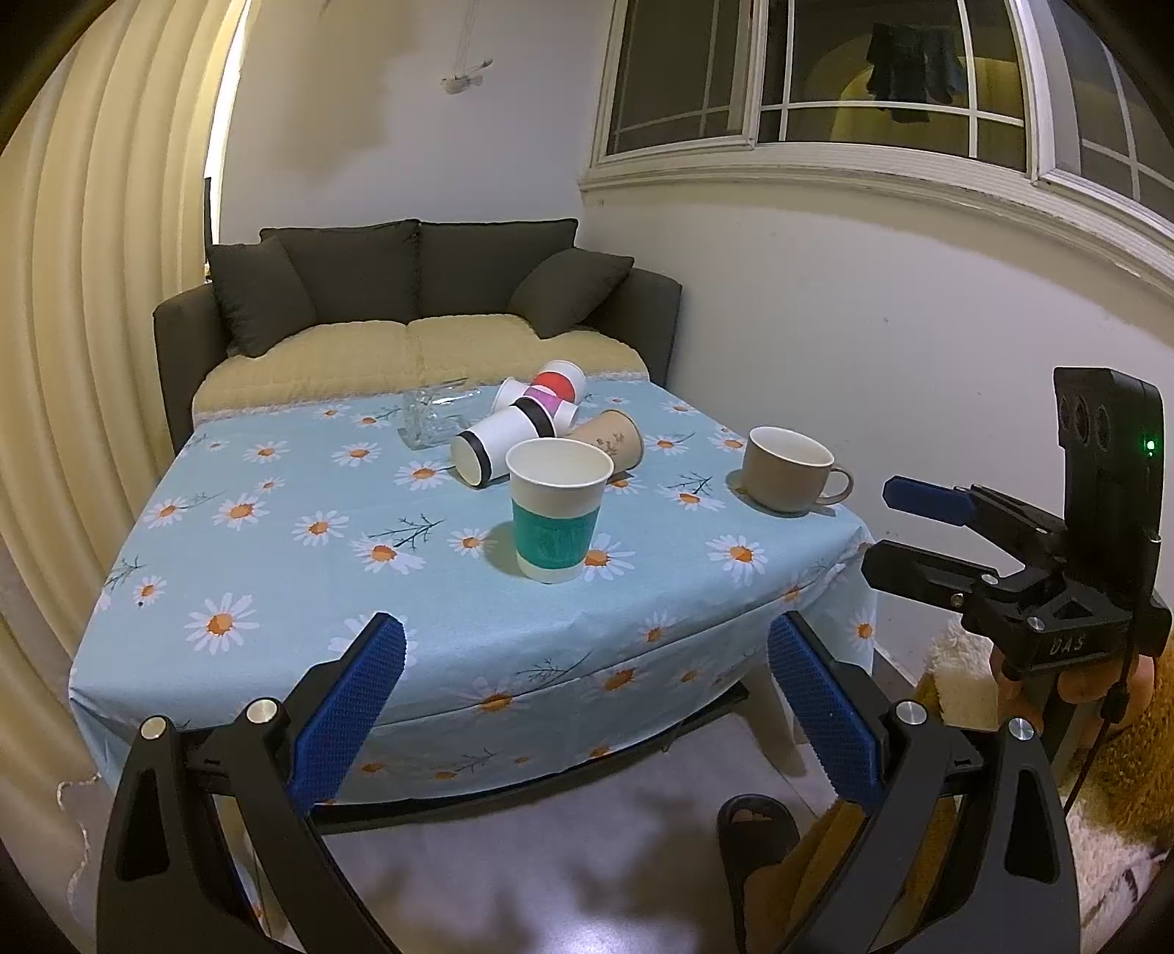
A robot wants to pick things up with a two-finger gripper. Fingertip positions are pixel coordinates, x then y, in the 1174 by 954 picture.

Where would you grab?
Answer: [[490, 511], [619, 522]]

